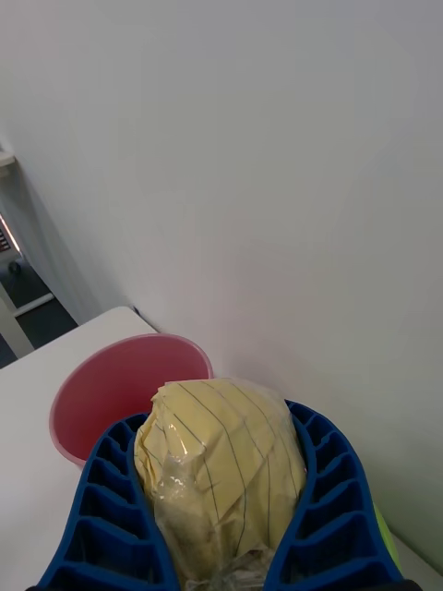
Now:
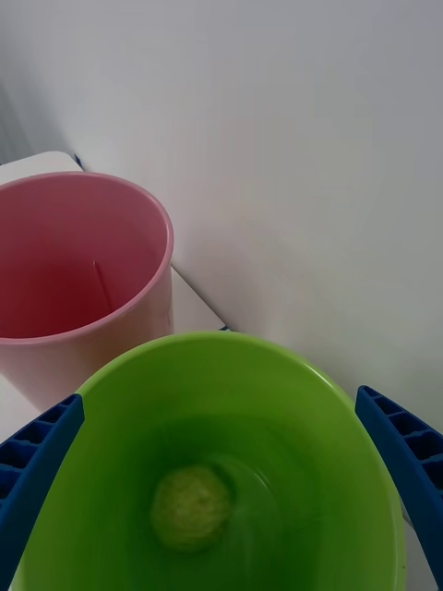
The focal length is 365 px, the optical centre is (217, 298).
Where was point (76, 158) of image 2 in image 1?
[135, 309]
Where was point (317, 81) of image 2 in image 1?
[288, 257]
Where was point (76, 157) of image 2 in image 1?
[135, 308]
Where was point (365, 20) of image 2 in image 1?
[303, 227]
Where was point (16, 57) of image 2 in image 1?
[86, 245]
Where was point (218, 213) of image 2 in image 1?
[248, 342]
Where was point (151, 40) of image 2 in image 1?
[181, 235]
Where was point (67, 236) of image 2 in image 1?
[139, 381]
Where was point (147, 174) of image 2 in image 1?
[191, 317]
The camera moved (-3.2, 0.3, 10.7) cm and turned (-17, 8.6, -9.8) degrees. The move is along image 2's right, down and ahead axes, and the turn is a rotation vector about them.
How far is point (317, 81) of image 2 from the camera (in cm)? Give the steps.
In image 1: (288, 257)
Lens distortion: small
With the camera's turn undone = (288, 257) rotated by (17, -8.6, 9.8) degrees = (251, 152)
Shift in y = 152 - 81 = 71 px
Pixels from centre = 152 - 298 = -146 px
Depth = (focal length * move down - pixels from centre * move ahead) / shift = (365 * 0.3 - (-146) * 10.7) / 71 = (109.5 - (-1562.2)) / 71 = 1671.7 / 71 = 23.5 cm
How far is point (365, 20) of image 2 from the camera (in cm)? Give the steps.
In image 1: (303, 227)
Lens distortion: too large to triangulate
Depth ≈ 18.9 cm
